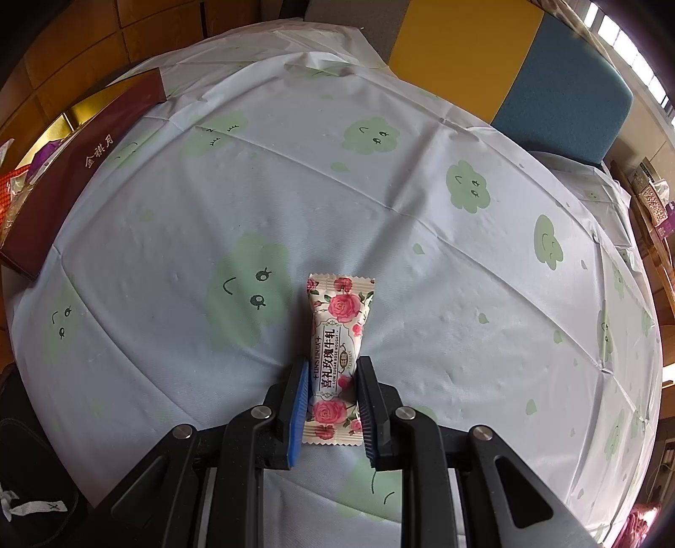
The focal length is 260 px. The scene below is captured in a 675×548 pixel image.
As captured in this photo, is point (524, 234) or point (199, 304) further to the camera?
point (524, 234)

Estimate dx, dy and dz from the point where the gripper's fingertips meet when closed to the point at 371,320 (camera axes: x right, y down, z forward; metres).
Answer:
(0.020, -0.023, 0.005)

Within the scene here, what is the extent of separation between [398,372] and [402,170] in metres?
0.15

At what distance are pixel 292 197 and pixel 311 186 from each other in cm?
1.6

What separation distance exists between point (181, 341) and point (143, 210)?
0.341ft

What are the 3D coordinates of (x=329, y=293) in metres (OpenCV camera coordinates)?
(-0.001, -0.001, 0.122)

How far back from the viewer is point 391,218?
160 mm

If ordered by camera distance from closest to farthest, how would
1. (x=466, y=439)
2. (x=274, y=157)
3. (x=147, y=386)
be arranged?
(x=466, y=439)
(x=147, y=386)
(x=274, y=157)

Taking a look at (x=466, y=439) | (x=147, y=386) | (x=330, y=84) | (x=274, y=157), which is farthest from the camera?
(x=330, y=84)

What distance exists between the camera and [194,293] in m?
0.13

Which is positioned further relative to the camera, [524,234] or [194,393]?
[524,234]

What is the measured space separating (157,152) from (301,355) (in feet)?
0.72

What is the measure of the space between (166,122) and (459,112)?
1.113 feet

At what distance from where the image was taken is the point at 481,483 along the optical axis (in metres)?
0.05

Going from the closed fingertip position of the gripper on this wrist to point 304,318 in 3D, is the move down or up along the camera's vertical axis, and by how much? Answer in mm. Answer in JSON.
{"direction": "up", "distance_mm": 25}

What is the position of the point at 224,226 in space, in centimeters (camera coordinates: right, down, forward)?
(-6.5, -4.1, 14.3)

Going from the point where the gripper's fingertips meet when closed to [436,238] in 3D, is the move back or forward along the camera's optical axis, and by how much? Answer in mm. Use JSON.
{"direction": "forward", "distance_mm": 30}

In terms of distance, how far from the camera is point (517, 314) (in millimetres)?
147

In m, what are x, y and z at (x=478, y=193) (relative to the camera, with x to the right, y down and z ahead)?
(0.125, -0.087, 0.184)

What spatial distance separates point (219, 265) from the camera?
13.4 centimetres

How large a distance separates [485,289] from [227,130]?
0.23 meters

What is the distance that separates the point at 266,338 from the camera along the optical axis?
0.407 ft

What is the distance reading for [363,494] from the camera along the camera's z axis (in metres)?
0.10

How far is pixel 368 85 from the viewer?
219 millimetres

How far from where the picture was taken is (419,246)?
15.5 centimetres

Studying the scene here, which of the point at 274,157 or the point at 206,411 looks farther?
the point at 274,157

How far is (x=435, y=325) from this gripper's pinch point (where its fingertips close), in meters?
0.06
